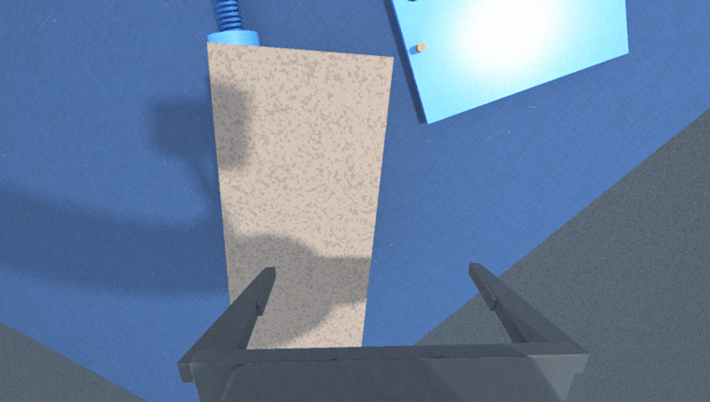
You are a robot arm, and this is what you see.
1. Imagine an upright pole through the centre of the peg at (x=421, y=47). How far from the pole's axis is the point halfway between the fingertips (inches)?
approx. 4.7 in
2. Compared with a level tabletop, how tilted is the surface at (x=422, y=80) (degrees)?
approx. 0°
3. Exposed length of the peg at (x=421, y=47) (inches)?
approx. 0.5 in
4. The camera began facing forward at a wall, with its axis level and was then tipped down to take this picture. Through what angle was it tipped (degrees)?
approx. 68°
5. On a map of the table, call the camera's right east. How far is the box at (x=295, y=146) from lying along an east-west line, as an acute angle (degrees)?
approx. 86°
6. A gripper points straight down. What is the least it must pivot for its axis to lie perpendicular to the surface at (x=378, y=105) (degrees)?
approx. 0°
